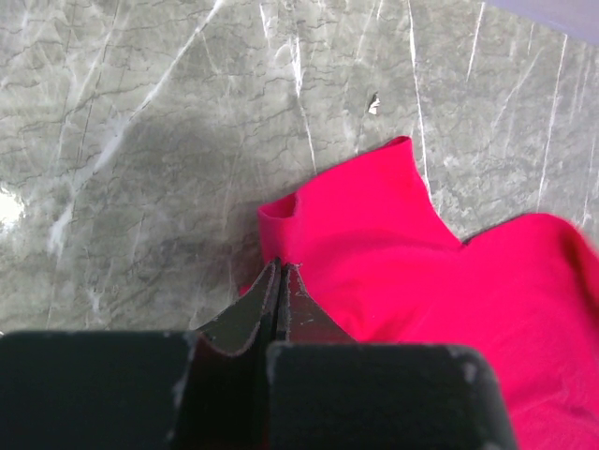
I'm trying to figure out if the surface at [561, 405] or the surface at [83, 302] is closer to the camera. Which?
Answer:
surface at [83, 302]
Estimate the camera's range to the surface at [550, 418]. (Unit: centimeters) Number only.
Answer:
41.1
Which of the surface at [464, 150] or the surface at [301, 247] is the shorter distance from the camera?
Answer:
surface at [301, 247]
